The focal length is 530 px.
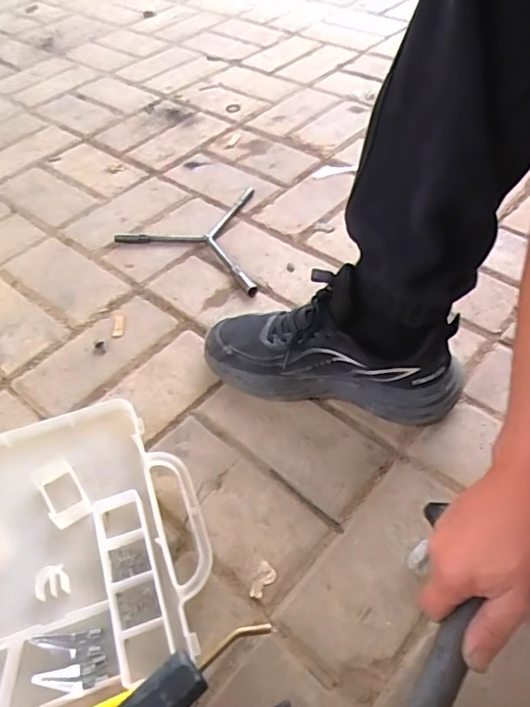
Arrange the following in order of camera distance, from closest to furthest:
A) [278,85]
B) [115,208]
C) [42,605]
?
[42,605], [115,208], [278,85]

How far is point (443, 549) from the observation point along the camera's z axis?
1.165 ft

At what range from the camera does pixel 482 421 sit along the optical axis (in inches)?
21.21

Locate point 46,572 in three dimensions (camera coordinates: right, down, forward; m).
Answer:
(-0.185, 0.186, 0.445)

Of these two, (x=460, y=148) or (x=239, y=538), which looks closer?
(x=460, y=148)

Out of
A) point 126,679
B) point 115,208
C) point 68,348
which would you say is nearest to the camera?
point 126,679

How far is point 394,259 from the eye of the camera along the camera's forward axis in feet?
1.451

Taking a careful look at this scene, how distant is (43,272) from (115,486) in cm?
36.7

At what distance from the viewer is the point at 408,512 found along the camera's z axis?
479mm

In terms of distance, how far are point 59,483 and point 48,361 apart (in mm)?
180

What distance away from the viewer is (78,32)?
1270mm

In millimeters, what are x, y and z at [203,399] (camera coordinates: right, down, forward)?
(-68, 51, 582)

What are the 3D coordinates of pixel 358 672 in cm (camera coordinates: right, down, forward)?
(7.2, 24.5, 40.0)

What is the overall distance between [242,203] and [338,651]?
61.2 cm

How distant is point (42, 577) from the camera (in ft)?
1.450

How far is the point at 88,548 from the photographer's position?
46.1 cm

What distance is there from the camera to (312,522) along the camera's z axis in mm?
480

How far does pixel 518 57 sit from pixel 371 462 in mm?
350

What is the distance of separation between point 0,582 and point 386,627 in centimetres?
32.7

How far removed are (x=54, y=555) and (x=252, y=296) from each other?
1.218ft

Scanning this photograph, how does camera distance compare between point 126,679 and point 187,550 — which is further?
point 187,550

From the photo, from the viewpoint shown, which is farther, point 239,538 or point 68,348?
point 68,348

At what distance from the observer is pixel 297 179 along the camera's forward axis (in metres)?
0.849
